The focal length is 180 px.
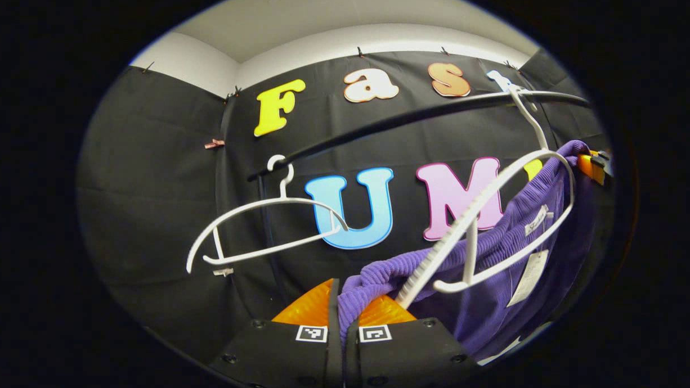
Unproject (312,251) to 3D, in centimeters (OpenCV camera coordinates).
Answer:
(-11.9, 24.0, 62.8)

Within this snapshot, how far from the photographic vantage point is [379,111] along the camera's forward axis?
62.4cm

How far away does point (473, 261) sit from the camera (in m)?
0.113

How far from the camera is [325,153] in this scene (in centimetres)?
65.1

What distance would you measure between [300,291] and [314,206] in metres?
0.409

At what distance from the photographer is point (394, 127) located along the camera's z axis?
0.633ft

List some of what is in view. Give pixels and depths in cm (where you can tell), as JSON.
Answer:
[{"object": "white hanger", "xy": [507, 225]}, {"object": "black rail", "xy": [412, 117], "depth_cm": 17.5}, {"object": "purple garment", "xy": [491, 282]}]

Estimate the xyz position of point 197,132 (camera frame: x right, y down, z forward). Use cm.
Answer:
(-77.7, -36.9, 65.4)

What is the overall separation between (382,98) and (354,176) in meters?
0.396

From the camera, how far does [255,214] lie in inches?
27.44

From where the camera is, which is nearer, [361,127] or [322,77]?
[361,127]

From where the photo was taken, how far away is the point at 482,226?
0.501 m

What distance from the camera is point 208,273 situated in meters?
0.568

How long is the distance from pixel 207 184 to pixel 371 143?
786 mm

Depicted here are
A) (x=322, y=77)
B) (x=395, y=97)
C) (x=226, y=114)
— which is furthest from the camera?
(x=226, y=114)

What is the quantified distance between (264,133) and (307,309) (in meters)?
0.834

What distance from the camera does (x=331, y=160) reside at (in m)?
0.644

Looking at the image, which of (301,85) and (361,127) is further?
(301,85)
